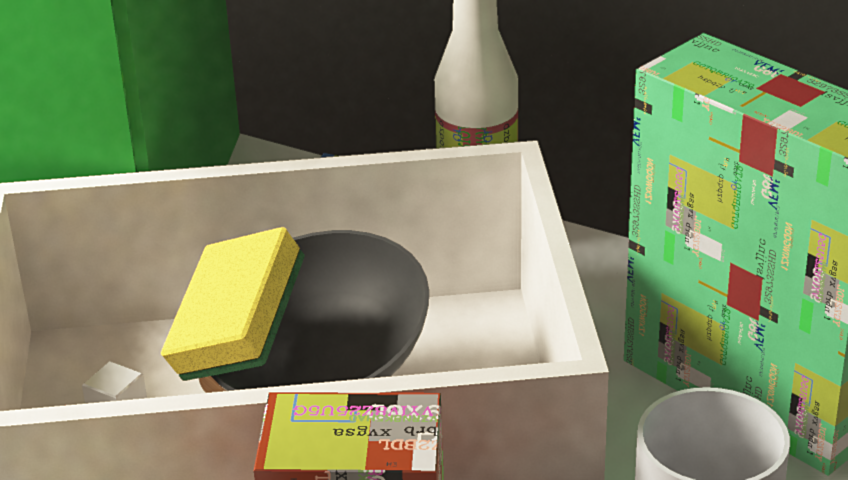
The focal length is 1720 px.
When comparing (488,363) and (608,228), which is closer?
(488,363)

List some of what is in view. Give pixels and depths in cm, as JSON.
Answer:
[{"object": "sponge", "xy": [233, 305], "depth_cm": 105.9}]

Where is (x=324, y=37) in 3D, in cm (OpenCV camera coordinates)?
(-9.8, -20.0, 169.6)

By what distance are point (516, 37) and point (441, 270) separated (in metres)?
0.409

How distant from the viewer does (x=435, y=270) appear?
123.6 centimetres

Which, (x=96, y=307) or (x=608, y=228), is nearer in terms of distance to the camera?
(x=96, y=307)

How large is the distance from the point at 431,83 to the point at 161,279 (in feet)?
1.691

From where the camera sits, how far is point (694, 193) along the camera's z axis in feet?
3.491

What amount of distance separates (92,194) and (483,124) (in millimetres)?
279

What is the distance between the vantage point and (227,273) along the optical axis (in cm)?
108.9

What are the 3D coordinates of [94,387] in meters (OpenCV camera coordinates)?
(-0.216, 0.097, 1.128)

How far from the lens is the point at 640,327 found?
1156mm

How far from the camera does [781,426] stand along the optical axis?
998 millimetres

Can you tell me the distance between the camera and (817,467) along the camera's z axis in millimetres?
1085

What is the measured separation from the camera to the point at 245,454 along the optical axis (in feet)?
3.252

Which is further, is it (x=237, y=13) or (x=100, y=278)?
(x=237, y=13)

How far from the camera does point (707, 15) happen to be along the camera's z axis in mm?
1471

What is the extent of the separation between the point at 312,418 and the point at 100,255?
35.1cm
